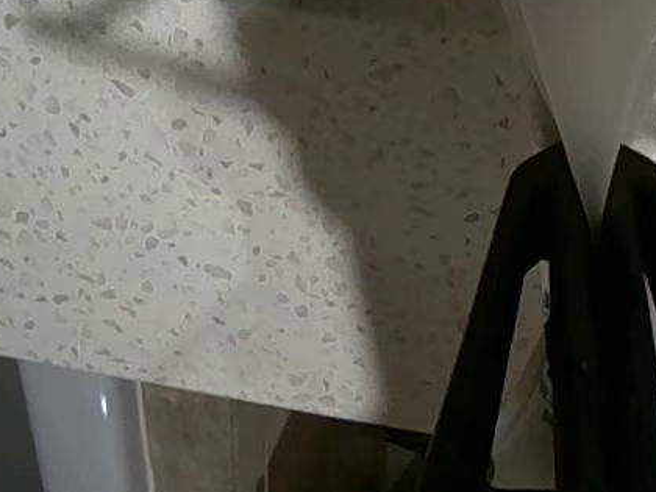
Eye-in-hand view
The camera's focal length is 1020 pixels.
Question: How far do you reckon the spot at (152, 188) is from the spot at (205, 191) (m)? Format: JSON
Answer: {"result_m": 0.014}

Question: How far do you reckon the spot at (641, 25) is from the spot at (456, 99) (m)? Format: JSON
Answer: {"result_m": 0.112}

Question: How far do you reckon the spot at (97, 310) is from the spot at (405, 16) (m)? Format: JSON
Answer: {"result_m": 0.127}

Question: Compute the depth of the spot at (641, 25) in camera coordinates. Give it in m. Format: JSON
Answer: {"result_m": 0.118}

Question: Distance from camera to the spot at (405, 16): does it exceed 0.3m? Format: JSON
Answer: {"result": false}

Question: Identify the one closer to the camera: the spot at (135, 328) or the spot at (456, 99). Format: JSON
Answer: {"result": "spot at (456, 99)"}

Question: What distance is the spot at (152, 188) from the camera at (m)? Format: JSON
Answer: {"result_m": 0.267}

Question: Depth of the spot at (97, 310) from the viewer (m)? Format: JSON
Answer: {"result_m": 0.295}

